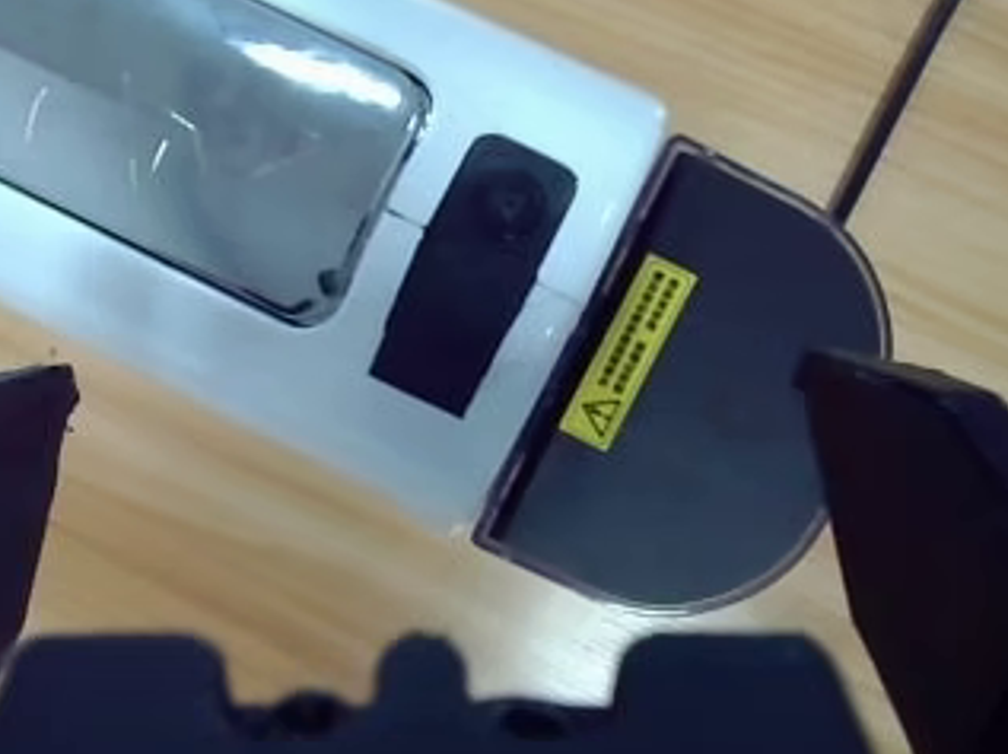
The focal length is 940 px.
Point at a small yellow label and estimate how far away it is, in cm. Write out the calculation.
Pixel: (647, 313)
Endpoints: (582, 441), (674, 263)
Size in pixels = √((674 − 582)² + (441 − 263)²) = 200 px
Physical size ≈ 4.6 cm
Distance from the camera = focal length × physical size ÷ size in pixels = 940 × 4.6 ÷ 200 = 21.6 cm
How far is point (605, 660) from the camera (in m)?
0.387
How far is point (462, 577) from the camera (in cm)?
38.9
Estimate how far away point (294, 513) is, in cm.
39.4
